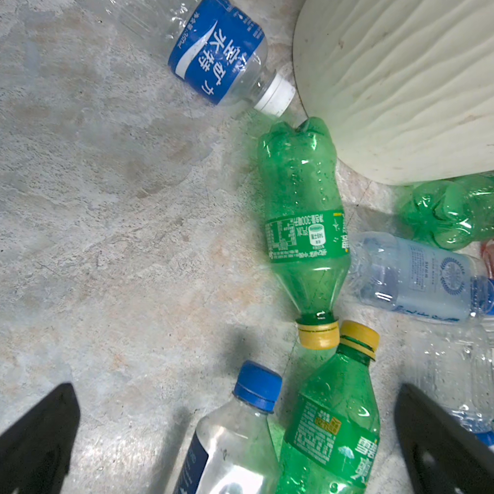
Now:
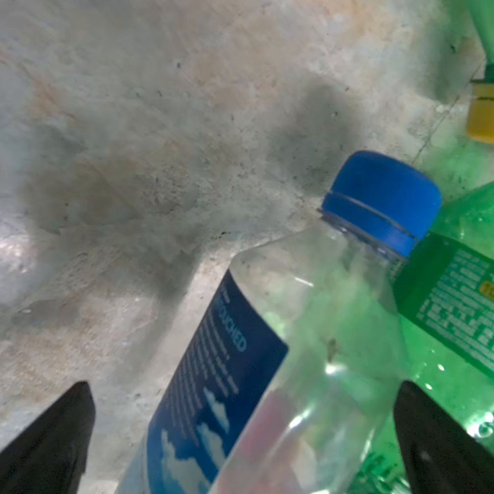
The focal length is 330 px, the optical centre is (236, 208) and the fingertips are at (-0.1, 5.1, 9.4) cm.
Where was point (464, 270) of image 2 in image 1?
[308, 412]
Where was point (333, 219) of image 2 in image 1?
[238, 396]
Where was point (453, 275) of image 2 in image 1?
[305, 416]
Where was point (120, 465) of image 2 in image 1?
out of view
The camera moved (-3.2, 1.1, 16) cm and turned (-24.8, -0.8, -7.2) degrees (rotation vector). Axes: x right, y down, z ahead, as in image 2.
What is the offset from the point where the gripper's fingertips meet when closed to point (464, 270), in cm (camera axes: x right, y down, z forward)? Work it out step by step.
In image 1: (308, 412)
Lens distortion: small
With the camera's turn undone = (308, 412) rotated by (24.8, 0.8, 7.2) degrees = (288, 255)
Parallax in x = 288 - 464 = -176 px
Pixels from centre = 288 - 236 = 52 px
Depth = (focal length * move right - pixels from centre * move ahead) / parallax = (330 * (-3.2) - 52 * 16) / (-176) = (-1056 - 832) / (-176) = -1888 / (-176) = 10.7 cm
Right of the camera = (x - centre x) * depth / focal length = (464 - 236) * 10.7 / 330 = 7.4 cm
Down from the camera = (y - centre y) * depth / focal length = (270 - 208) * 10.7 / 330 = 2.0 cm
From the fingertips = (right, down, depth) - fingertips = (7.4, 2.0, 10.7) - (-0.1, 5.1, 9.4) = (7.5, -3.1, 1.3) cm
Between the fingers? no
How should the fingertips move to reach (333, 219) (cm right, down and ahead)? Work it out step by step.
In image 1: (238, 396)
Lens distortion: small
With the camera's turn undone = (238, 396) rotated by (24.8, 0.8, 7.2) degrees = (230, 236)
Parallax in x = 230 - 333 = -103 px
Pixels from centre = 230 - 236 = -6 px
Depth = (focal length * move right - pixels from centre * move ahead) / parallax = (330 * (-3.2) - (-6) * 16) / (-103) = (-1056 - (-96)) / (-103) = -960 / (-103) = 9.3 cm
Right of the camera = (x - centre x) * depth / focal length = (333 - 236) * 9.3 / 330 = 2.7 cm
Down from the camera = (y - centre y) * depth / focal length = (219 - 208) * 9.3 / 330 = 0.3 cm
From the fingertips = (right, down, depth) - fingertips = (2.7, 0.3, 9.3) - (-0.1, 5.1, 9.4) = (2.8, -4.8, -0.1) cm
Between the fingers? no
